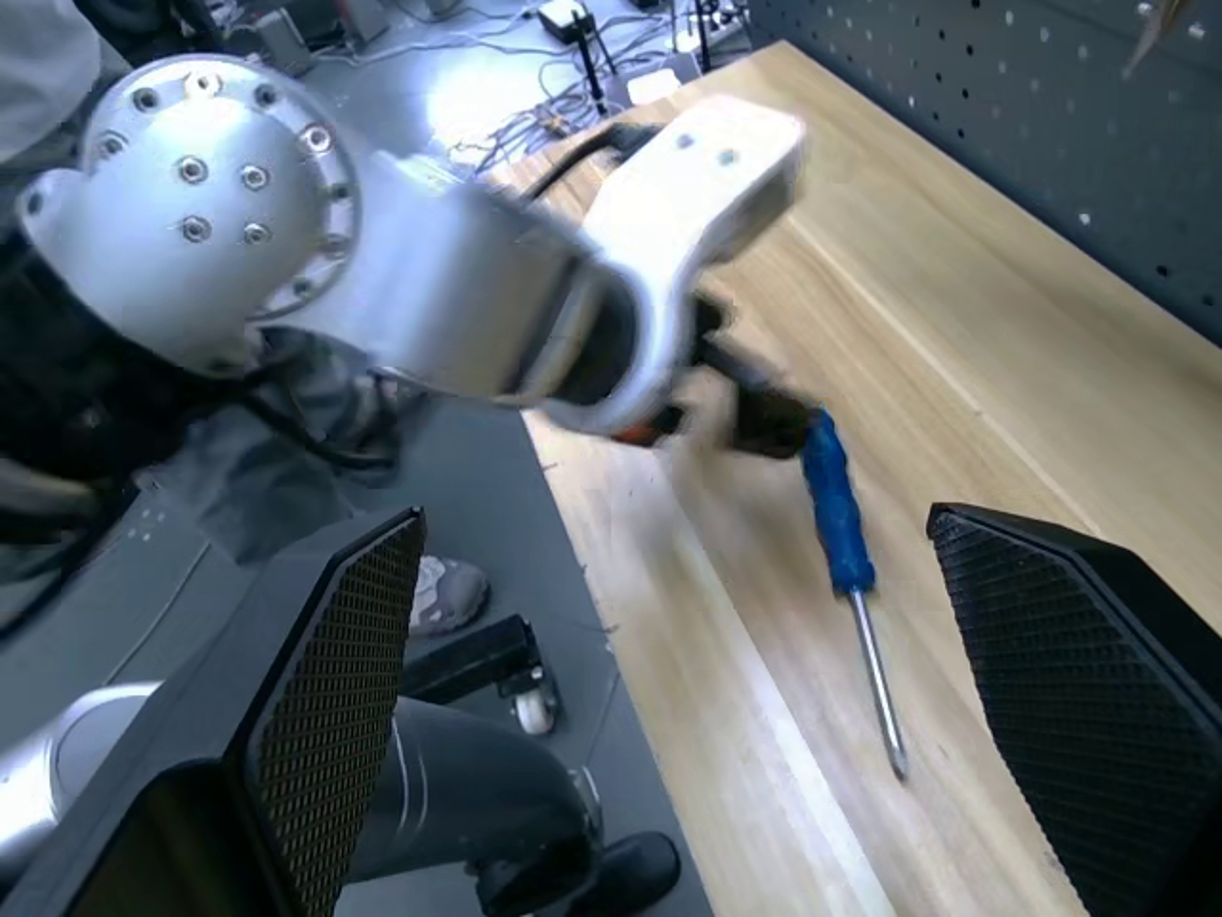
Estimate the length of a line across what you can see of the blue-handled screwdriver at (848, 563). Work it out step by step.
Physical span ≈ 14.0 cm
Edge pixels: (813, 416), (901, 778)
Span in pixels = √((901 - 813)² + (778 - 416)²) = 373 px
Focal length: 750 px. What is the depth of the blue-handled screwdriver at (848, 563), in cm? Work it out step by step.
Depth = focal length × physical span / span in pixels = 750 × 14.0 / 373 = 28.2 cm
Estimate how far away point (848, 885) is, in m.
0.23
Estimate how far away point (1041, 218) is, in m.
0.41
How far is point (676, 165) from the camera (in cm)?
24.9
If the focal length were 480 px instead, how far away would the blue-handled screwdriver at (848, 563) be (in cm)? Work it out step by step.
Depth = focal length × physical span / span in pixels = 480 × 14.0 / 373 = 18.0 cm
